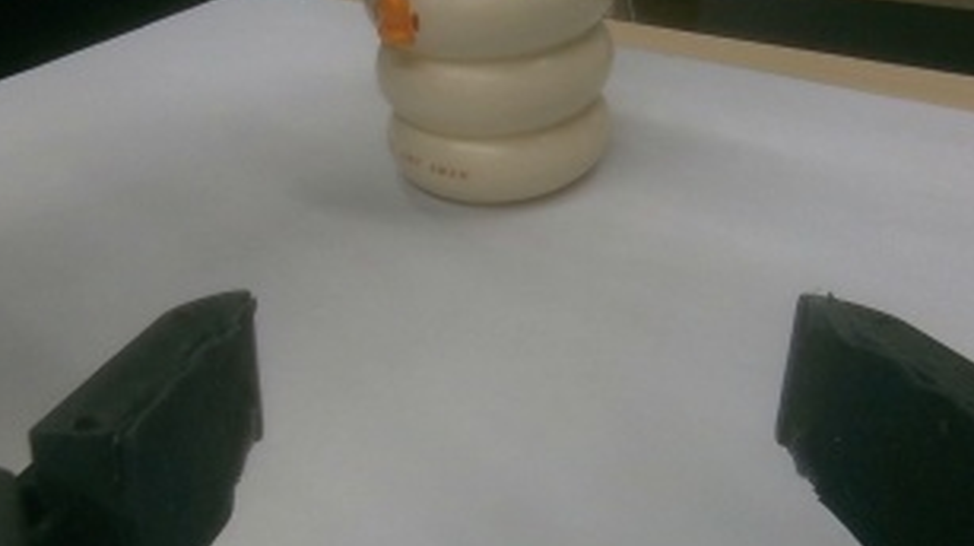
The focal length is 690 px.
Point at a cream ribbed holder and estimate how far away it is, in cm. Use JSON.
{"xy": [493, 33], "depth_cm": 25.3}
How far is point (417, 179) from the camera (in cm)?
30.7
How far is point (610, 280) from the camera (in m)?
0.261
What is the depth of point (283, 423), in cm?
22.1
